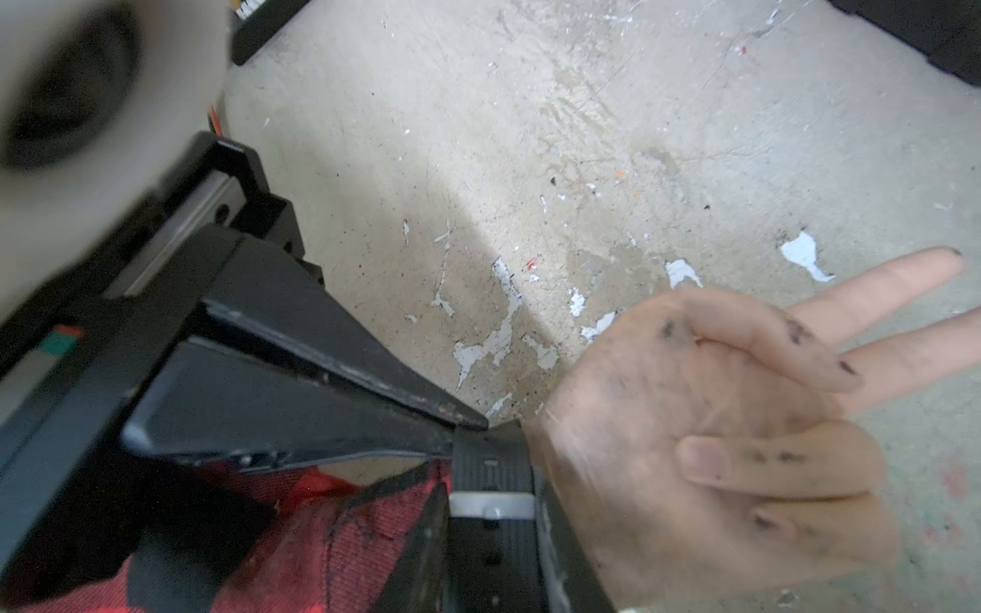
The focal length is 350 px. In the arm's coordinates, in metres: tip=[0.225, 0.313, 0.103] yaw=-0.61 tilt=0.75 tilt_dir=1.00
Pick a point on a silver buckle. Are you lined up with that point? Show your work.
Silver buckle: at (491, 502)
Where the gripper would land if lowered straight down: (489, 502)
Gap right in the picture ≈ 0.001 m
Gap up in the picture ≈ 0.002 m
Picture right, in the arm's axes = (cos(yaw), sin(yaw)) = (cos(-0.61), sin(-0.61)) = (0.820, -0.573)
Picture up, in the arm's axes = (-sin(yaw), cos(yaw)) = (0.573, 0.820)
Move = gap right · picture right + gap up · picture up = 0.001 · (0.820, -0.573) + 0.002 · (0.573, 0.820) = (0.002, 0.001) m
New position = tip + move = (0.225, 0.313) + (0.002, 0.001) = (0.227, 0.314) m
Length of the move = √(0.002² + 0.001²) = 0.002 m
Lined up (within 0.02 m)? 0.002 < 0.02, so yes
